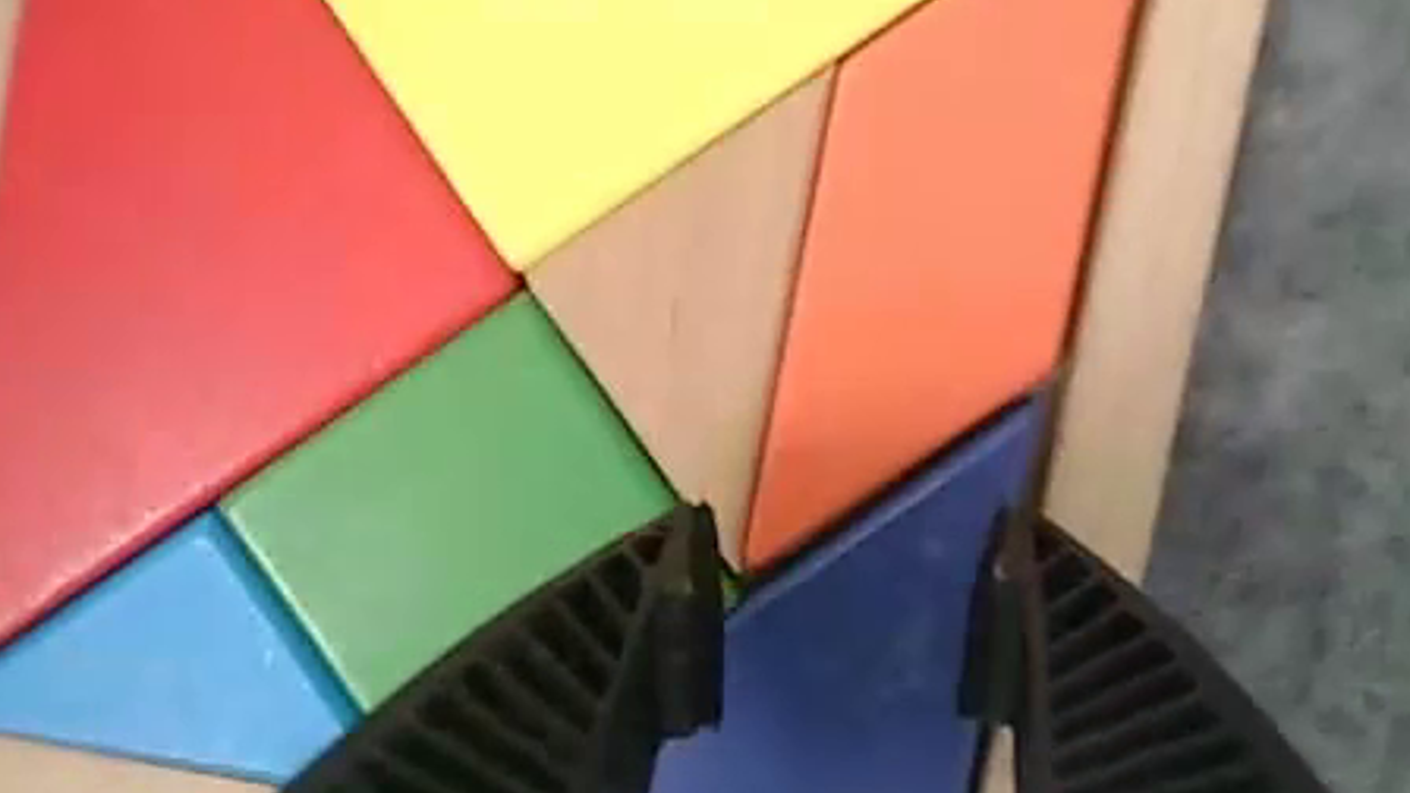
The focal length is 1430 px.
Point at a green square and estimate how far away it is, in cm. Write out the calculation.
Location: (439, 489)
Opposite edges: (289, 604), (601, 396)
Size in the image = sqrt((601 - 289)^2 + (604 - 396)^2) = 375 px
Physical size ≈ 3.5 cm
Distance = focal length * physical size / size in the image = 1430 * 3.5 / 375 = 13.3 cm
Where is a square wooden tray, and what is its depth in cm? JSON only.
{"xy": [1225, 48], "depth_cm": 13.3}
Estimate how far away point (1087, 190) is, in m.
0.133
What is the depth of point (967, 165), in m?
0.132
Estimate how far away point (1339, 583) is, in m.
0.144
